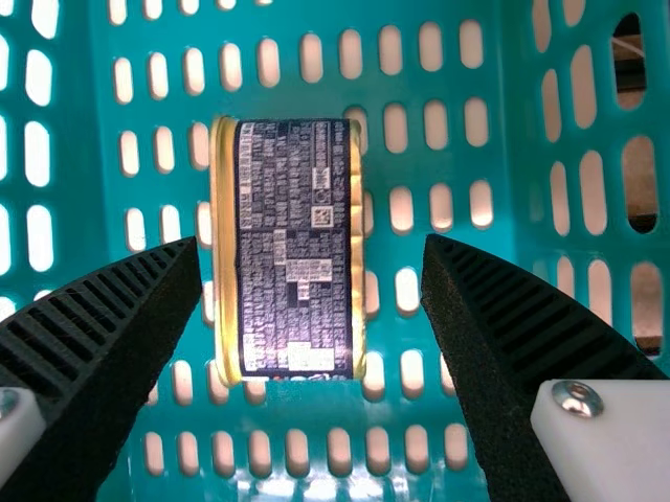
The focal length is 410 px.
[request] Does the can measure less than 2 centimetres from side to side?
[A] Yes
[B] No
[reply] B
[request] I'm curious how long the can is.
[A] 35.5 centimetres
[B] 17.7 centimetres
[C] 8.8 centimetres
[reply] C
